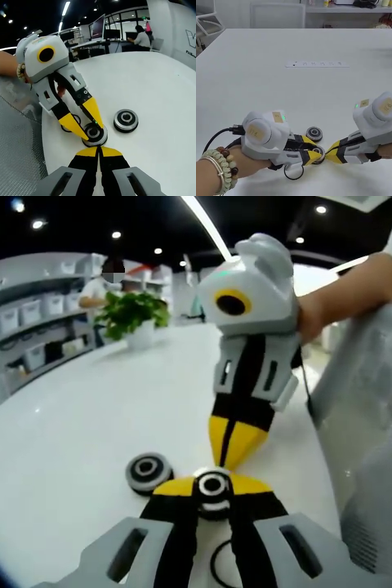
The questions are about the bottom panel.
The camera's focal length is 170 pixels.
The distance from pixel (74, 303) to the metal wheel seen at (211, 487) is 250.7 cm.
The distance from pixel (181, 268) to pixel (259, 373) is 548.2 cm.
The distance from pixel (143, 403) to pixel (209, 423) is 16.6 cm.
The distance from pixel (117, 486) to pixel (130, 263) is 435.5 cm.
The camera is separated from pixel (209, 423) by 15.0 cm.
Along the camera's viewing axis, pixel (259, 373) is 14.5 cm out.
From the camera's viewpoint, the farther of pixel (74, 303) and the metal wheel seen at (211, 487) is pixel (74, 303).
